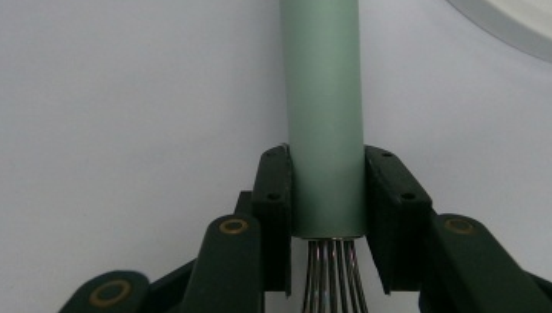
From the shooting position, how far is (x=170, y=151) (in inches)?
4.87

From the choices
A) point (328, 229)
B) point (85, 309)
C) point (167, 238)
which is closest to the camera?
point (85, 309)

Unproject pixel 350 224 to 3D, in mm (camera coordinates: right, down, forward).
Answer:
(20, 18, 87)

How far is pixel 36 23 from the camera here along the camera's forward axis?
128 millimetres

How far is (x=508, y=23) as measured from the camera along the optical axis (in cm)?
13.1

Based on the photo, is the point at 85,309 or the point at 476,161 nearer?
the point at 85,309

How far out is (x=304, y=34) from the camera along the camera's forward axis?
8.8 cm

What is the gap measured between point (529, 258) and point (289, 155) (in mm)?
109

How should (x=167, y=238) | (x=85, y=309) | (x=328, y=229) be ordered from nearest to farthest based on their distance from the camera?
1. (x=85, y=309)
2. (x=328, y=229)
3. (x=167, y=238)

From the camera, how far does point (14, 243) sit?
0.116 m

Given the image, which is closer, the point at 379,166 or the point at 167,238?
the point at 379,166

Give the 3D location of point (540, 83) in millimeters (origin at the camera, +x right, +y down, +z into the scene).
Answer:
(114, -31, 137)

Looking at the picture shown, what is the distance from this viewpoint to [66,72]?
12.6 cm

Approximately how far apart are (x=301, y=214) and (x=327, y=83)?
0.035m

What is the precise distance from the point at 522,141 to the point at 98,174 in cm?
16.6

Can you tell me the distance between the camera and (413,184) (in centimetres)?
7.8

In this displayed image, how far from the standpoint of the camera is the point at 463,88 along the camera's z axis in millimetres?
135

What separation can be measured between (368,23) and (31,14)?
5.14 inches

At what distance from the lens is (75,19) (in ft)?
0.423

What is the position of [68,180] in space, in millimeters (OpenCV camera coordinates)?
(-73, 8, 120)

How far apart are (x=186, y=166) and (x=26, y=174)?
0.179 feet

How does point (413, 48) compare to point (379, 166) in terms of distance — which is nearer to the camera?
point (379, 166)

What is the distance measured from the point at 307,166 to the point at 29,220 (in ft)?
0.326
